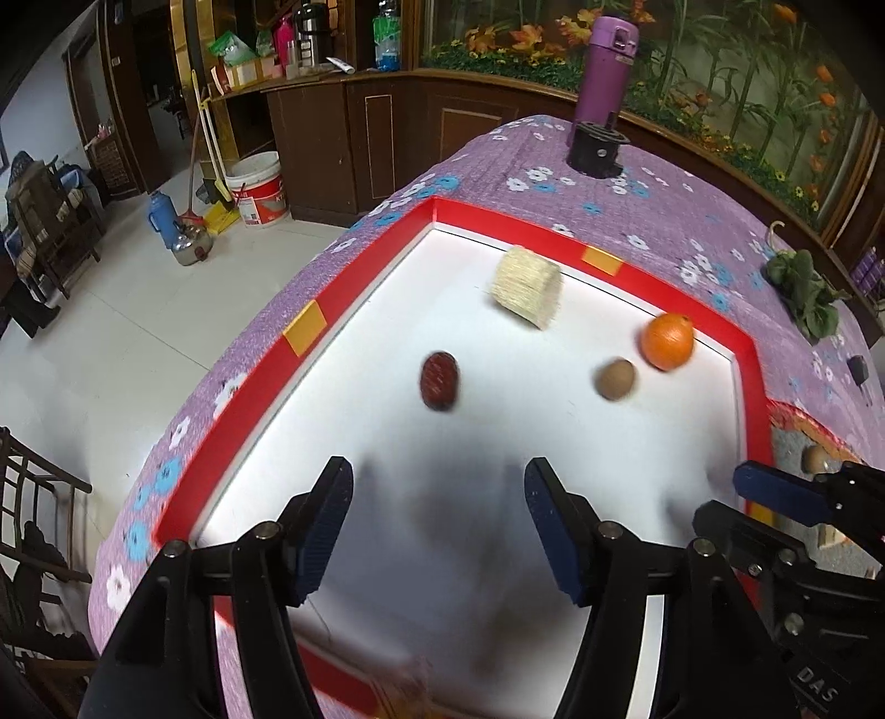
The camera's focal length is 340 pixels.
how far is the dark red date from the camera along each axis (x right, y down, z forward)? give three numbers in millimetres. [0, 3, 145]
Find the black fixture in the camera frame (x right, y down, z forward) and report its coordinates in millimetres. [183, -260, 296]
